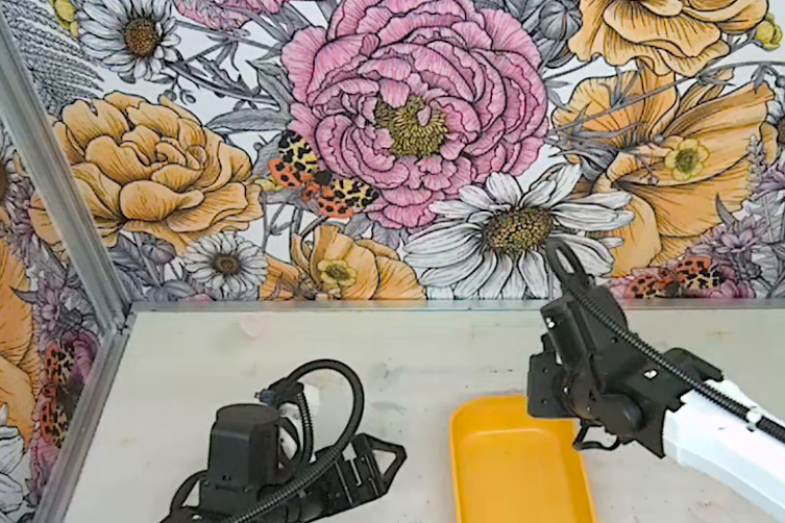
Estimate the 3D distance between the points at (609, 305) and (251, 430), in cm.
32.4
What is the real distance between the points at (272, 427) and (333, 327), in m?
0.544
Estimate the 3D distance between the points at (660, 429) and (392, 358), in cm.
61.4
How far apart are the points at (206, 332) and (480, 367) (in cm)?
42.2
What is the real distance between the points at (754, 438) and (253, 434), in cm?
40.4
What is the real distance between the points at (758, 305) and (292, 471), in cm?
85.2
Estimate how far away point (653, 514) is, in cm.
100.5
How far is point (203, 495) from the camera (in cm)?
69.0
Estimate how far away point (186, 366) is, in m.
1.166
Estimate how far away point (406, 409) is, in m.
1.113
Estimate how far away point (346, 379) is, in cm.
72.7
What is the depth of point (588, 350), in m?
0.690
